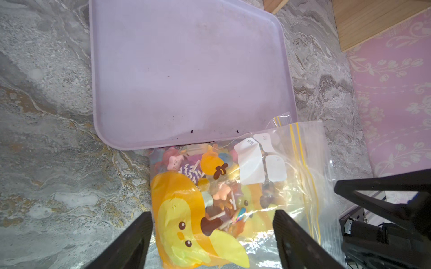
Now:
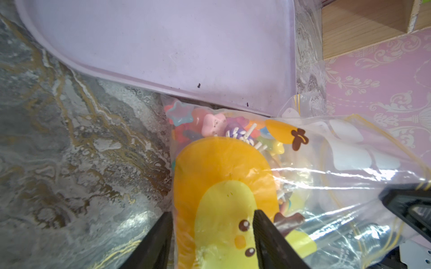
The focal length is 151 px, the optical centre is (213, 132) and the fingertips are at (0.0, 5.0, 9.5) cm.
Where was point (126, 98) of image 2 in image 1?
[146, 153]
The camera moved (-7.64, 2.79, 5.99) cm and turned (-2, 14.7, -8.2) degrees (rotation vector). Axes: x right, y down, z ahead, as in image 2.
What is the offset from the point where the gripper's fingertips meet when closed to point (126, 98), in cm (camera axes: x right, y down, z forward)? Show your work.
Same point in image 1: (146, 153)
Lens distortion: small, but non-square pixels can throw off triangulation
Estimated depth ~ 11.5 cm
Right of the camera ~ -6.7 cm
Down from the camera ~ -2.4 cm
From the fingertips = (right, down, depth) - fingertips = (-6.7, -2.4, 11.5) - (0.0, 5.0, 9.5) = (-6.7, -7.4, 2.0) cm
Would closing now pinch that exact spot? no
